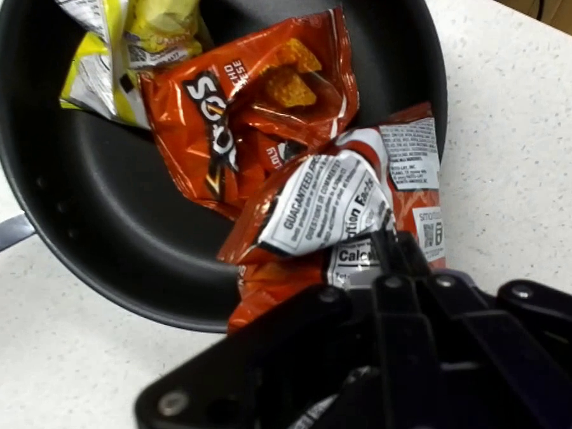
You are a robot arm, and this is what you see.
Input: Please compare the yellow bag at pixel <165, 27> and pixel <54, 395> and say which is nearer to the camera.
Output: yellow bag at pixel <165, 27>
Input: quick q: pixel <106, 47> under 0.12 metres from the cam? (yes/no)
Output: no
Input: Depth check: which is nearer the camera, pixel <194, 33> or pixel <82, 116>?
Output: pixel <194, 33>
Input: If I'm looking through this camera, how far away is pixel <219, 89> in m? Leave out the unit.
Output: 0.282
